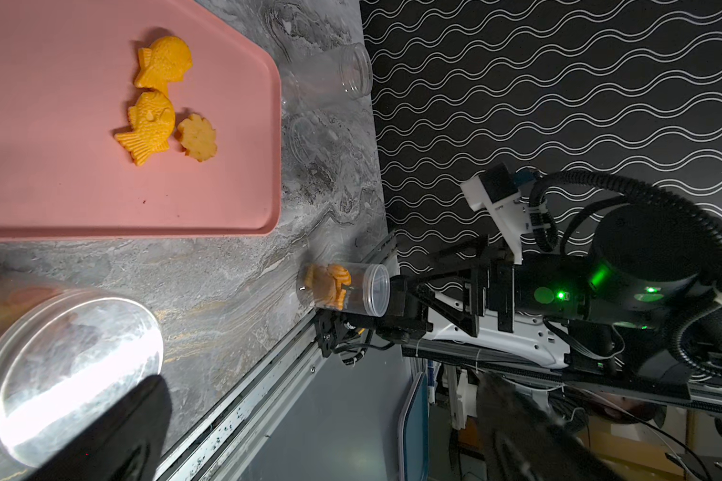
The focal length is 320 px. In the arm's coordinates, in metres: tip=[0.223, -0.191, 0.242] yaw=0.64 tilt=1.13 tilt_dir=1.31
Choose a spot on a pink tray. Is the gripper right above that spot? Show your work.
Pink tray: at (31, 21)
Where the gripper would land: (325, 395)
Offset right in the image ≈ -0.019 m
Offset up in the image ≈ 0.187 m
Image right, in the arm's axes = (cos(yaw), sin(yaw)) = (cos(0.64), sin(0.64)) = (0.802, 0.597)
Image up, in the arm's axes = (-sin(yaw), cos(yaw)) = (-0.597, 0.802)
Move = offset right · image right + offset up · image up = -0.019 · (0.802, 0.597) + 0.187 · (-0.597, 0.802) = (-0.127, 0.139) m
Target = tip + move = (0.223, -0.191) + (-0.127, 0.139) = (0.096, -0.052) m
Length of the move = √((-0.127)² + 0.139²) = 0.188 m
Lined up (within 0.02 m)? 0.188 ≥ 0.02, so no
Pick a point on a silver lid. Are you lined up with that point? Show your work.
Silver lid: at (82, 347)
Where the gripper would land: (325, 395)
Offset right in the image ≈ -0.020 m
Offset up in the image ≈ 0.004 m
Image right, in the arm's axes = (cos(yaw), sin(yaw)) = (cos(0.64), sin(0.64)) = (0.802, 0.597)
Image up, in the arm's axes = (-sin(yaw), cos(yaw)) = (-0.597, 0.802)
Move = offset right · image right + offset up · image up = -0.020 · (0.802, 0.597) + 0.004 · (-0.597, 0.802) = (-0.018, -0.009) m
Target = tip + move = (0.223, -0.191) + (-0.018, -0.009) = (0.205, -0.200) m
Length of the move = √((-0.018)² + (-0.009)²) = 0.02012 m
Lined up (within 0.02 m)? 0.02012 ≥ 0.02, so no
